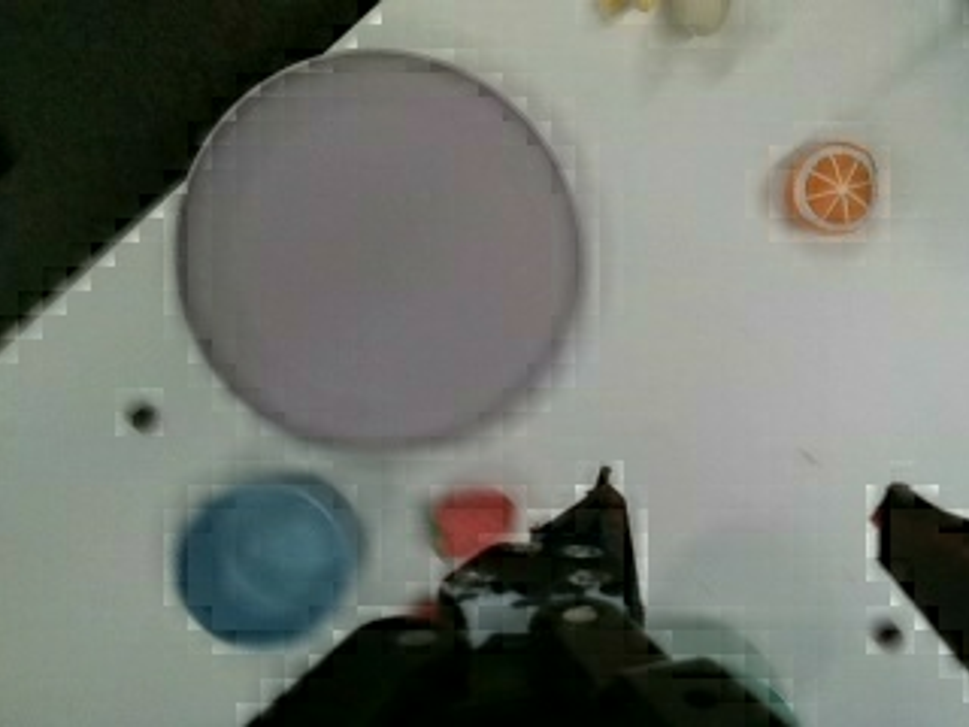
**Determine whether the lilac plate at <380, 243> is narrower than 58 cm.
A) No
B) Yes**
B

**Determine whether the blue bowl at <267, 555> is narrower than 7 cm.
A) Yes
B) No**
B

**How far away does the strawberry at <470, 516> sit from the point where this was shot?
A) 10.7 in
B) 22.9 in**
B

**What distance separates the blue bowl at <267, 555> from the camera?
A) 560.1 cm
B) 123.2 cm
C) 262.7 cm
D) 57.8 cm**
D

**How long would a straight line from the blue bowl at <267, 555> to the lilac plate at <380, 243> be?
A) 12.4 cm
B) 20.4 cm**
B

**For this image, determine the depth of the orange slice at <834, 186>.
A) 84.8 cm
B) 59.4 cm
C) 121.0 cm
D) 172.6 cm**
B

